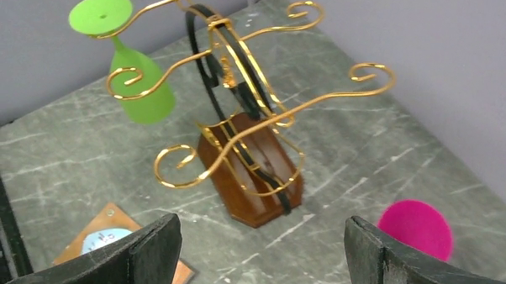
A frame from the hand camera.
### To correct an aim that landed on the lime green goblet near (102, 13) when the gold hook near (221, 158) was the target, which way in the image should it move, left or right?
Right

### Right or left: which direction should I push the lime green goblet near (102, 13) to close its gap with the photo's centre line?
Right

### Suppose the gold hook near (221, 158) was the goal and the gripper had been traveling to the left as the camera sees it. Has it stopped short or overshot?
Stopped short

